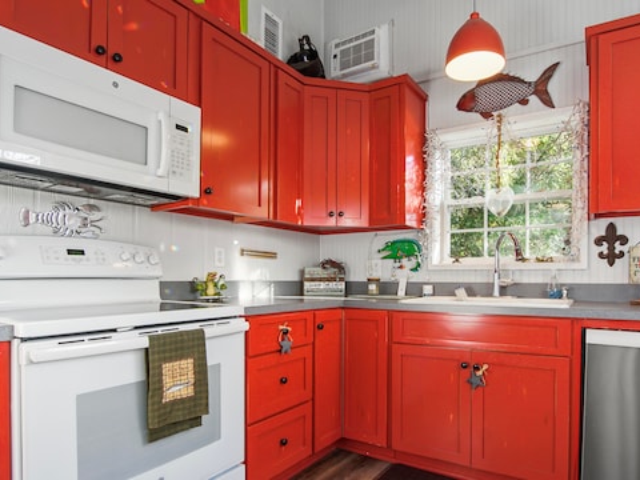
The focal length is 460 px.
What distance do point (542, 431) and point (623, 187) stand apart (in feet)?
4.02

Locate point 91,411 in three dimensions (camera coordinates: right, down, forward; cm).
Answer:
(-69, 52, 148)

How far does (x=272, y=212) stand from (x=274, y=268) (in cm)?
54

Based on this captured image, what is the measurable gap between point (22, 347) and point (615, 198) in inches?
96.6

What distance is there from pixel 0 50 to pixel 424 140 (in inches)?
91.4

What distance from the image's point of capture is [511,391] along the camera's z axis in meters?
2.11

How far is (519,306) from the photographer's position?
209 centimetres

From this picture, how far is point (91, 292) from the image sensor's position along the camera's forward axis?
2044mm

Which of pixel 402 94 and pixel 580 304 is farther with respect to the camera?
pixel 402 94

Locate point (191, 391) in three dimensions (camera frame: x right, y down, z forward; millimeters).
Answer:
(-462, 549, 1725)

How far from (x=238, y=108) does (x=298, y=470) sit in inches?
74.3

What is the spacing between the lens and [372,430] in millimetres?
2530

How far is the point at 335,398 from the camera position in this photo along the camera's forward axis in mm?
2593

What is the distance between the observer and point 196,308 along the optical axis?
1.88 meters

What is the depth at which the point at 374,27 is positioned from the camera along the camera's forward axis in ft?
11.0

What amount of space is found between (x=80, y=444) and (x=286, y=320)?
1018 millimetres

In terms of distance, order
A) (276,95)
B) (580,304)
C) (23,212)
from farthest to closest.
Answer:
(276,95), (580,304), (23,212)

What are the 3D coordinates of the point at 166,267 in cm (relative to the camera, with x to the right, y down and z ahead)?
(-78, 14, 243)

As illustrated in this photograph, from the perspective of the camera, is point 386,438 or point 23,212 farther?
point 386,438

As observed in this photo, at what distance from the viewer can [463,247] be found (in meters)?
3.05

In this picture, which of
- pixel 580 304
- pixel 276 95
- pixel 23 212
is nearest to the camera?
pixel 23 212

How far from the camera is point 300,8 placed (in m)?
3.48

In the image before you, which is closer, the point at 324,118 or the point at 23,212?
the point at 23,212
